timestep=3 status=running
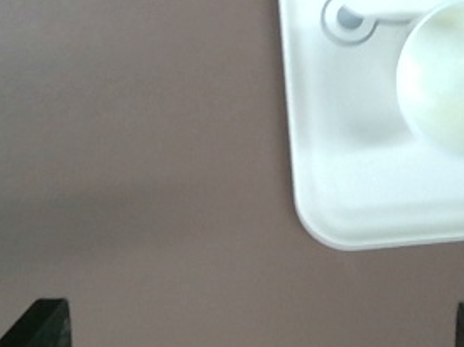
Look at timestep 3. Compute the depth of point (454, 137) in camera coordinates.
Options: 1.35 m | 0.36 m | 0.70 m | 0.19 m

0.36 m

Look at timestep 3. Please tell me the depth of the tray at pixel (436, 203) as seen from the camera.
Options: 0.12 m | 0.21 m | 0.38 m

0.38 m

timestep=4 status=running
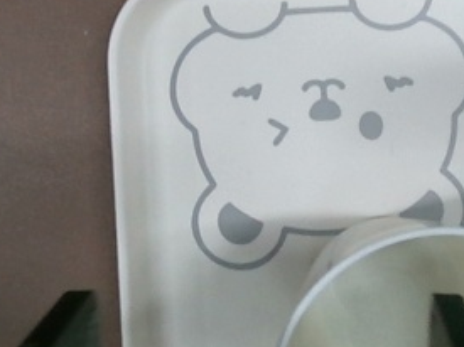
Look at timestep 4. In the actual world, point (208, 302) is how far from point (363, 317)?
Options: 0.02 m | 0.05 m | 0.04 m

0.05 m

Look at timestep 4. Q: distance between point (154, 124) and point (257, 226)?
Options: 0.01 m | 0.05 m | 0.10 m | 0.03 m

0.05 m

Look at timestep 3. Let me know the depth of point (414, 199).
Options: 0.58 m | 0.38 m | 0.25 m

0.38 m

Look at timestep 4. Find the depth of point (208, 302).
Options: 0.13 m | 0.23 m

0.23 m

